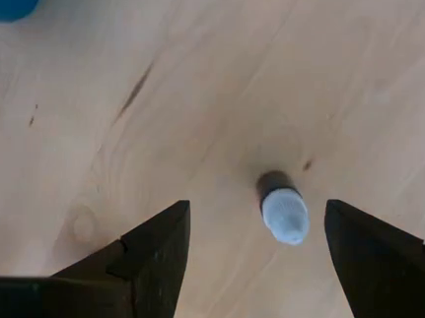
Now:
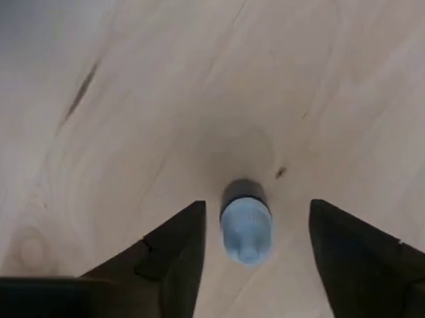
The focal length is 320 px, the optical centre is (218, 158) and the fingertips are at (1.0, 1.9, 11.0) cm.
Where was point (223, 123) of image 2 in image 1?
[260, 122]
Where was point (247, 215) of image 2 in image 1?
[286, 202]
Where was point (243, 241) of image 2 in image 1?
[285, 225]
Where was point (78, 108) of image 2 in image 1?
[132, 104]
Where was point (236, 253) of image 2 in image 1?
[282, 235]
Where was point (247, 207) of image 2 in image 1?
[285, 196]
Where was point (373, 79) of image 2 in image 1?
[391, 90]
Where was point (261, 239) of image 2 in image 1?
[299, 223]
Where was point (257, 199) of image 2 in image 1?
[293, 189]
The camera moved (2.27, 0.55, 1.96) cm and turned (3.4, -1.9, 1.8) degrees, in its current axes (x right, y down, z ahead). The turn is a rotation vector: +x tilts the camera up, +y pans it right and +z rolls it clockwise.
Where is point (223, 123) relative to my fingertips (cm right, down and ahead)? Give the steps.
In image 1: (260, 122)
Lens distortion: small
Corrected for the turn = (260, 122) rotated by (-3.4, 1.9, -1.8) degrees = (270, 140)
Parallax in x = 270 - 223 = 47 px
Pixels from centre = 270 - 218 = 52 px
Depth = (focal length · move right - pixels from centre · move ahead) / parallax = (320 · 2.27 - 52 · 1.96) / 47 = (726.4 - 101.92) / 47 = 624.48 / 47 = 13.3 cm
Right of the camera = (x - centre x) · depth / focal length = (223 - 218) · 13.3 / 320 = 0.2 cm
Down from the camera = (y - centre y) · depth / focal length = (123 - 158) · 13.3 / 320 = -1.5 cm
Offset = (right, down, depth) - fingertips = (0.2, -1.5, 13.3) - (1.0, 1.9, 11.0) = (-0.8, -3.4, 2.3) cm
Between the fingers? no
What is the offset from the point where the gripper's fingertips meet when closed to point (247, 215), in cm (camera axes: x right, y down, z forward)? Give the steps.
In image 1: (286, 202)
Lens distortion: small
Corrected for the turn = (286, 202) rotated by (-3.4, 1.9, -1.8) degrees = (300, 220)
Parallax in x = 300 - 247 = 53 px
Pixels from centre = 300 - 218 = 82 px
Depth = (focal length · move right - pixels from centre · move ahead) / parallax = (320 · 2.27 - 82 · 1.96) / 53 = (726.4 - 160.72) / 53 = 565.68 / 53 = 10.7 cm
Right of the camera = (x - centre x) · depth / focal length = (247 - 218) · 10.7 / 320 = 1.0 cm
Down from the camera = (y - centre y) · depth / focal length = (215 - 158) · 10.7 / 320 = 1.9 cm
Offset = (right, down, depth) - fingertips = (1.0, 1.9, 10.7) - (1.0, 1.9, 11.0) = (0.0, 0.0, -0.3) cm
Between the fingers? yes
